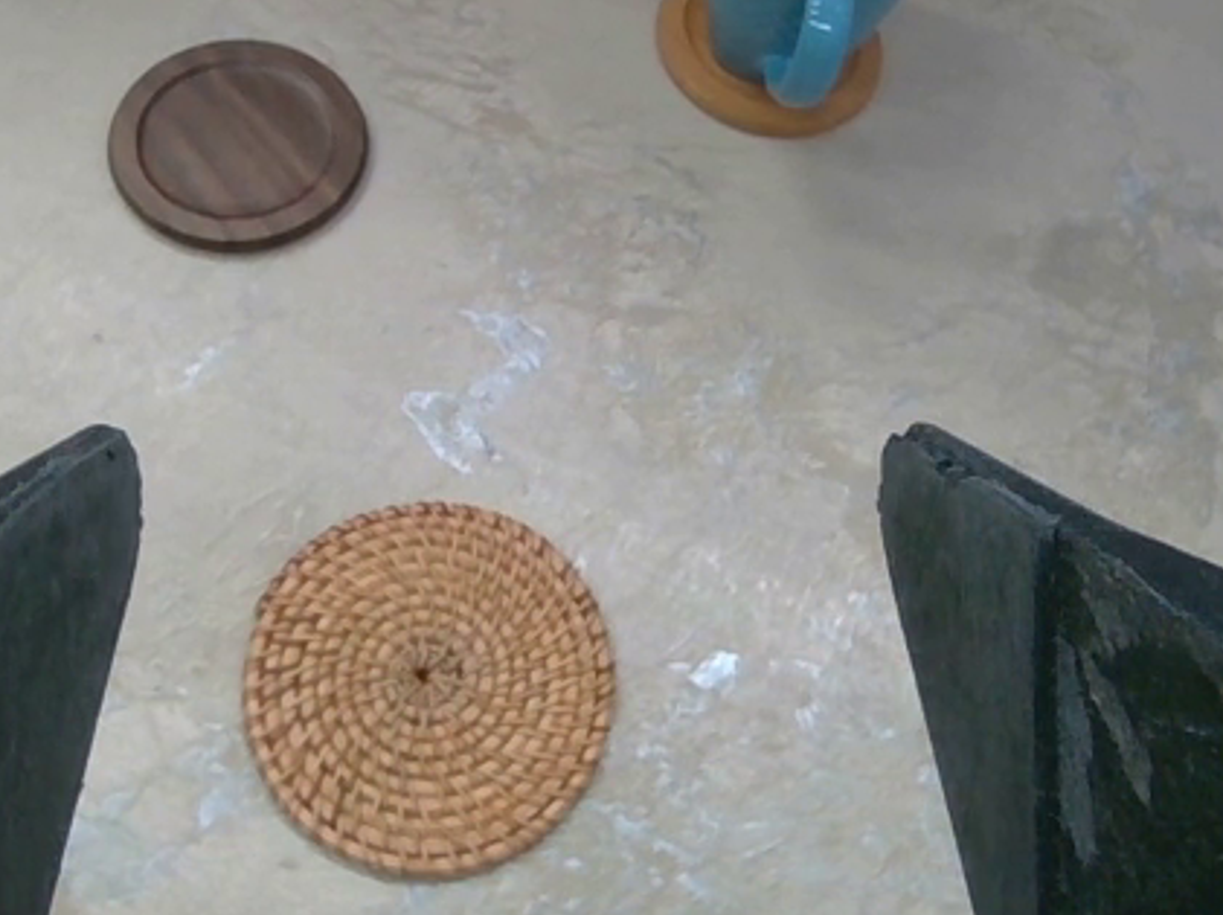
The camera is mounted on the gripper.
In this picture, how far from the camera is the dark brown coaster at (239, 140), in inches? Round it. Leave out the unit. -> 17
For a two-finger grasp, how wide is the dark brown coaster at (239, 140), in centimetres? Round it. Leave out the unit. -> 9
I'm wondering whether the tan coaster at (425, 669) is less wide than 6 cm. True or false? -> false
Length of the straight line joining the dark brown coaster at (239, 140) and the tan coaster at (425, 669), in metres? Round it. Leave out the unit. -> 0.20
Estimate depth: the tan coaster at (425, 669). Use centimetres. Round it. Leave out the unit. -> 36
